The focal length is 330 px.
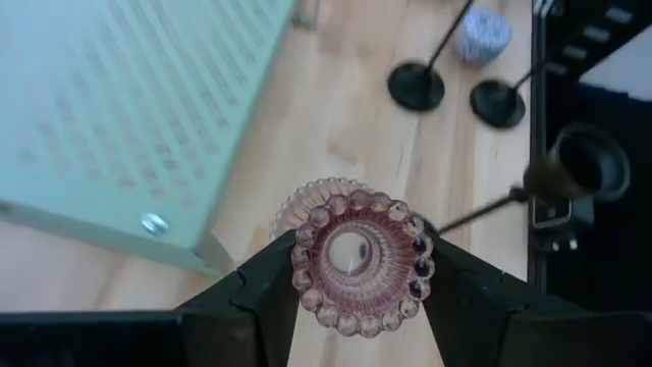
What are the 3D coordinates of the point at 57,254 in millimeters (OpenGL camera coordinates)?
(-236, -59, -283)

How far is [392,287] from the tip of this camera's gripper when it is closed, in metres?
0.018

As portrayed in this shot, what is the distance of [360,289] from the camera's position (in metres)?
0.101

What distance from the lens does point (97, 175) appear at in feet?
0.612

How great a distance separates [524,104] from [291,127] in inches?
13.19

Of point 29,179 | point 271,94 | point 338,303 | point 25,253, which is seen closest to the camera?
point 338,303

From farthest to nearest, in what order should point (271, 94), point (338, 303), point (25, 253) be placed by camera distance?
point (271, 94) → point (25, 253) → point (338, 303)

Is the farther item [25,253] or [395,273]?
[25,253]

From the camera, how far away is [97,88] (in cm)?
20.2

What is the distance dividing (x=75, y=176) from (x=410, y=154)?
1.082ft

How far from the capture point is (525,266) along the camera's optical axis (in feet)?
1.268

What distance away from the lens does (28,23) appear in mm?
206

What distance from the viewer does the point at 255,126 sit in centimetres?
36.8

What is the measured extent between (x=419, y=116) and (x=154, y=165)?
33.1cm

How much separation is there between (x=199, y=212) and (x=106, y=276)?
0.545 feet

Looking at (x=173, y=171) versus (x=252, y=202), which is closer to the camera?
(x=173, y=171)

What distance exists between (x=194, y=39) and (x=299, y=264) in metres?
0.206

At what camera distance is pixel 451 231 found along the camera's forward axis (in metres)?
0.381

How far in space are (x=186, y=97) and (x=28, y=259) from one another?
0.213 meters

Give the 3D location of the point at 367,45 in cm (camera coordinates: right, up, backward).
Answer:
(5.2, 19.3, -44.9)

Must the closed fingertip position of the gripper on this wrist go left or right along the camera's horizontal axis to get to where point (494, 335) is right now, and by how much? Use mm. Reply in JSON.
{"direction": "right", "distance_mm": 22}

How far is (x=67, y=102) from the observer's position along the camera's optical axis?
0.195m

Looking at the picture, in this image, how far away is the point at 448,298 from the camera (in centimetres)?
8.1

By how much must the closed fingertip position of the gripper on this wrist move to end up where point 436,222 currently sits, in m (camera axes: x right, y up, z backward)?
(0.114, -0.022, -0.271)

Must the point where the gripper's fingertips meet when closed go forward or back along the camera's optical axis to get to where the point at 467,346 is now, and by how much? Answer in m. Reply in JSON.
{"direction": "back", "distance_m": 0.036}

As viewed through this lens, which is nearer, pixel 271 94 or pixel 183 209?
pixel 183 209

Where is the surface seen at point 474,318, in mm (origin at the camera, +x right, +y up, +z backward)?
(31, -28, -70)
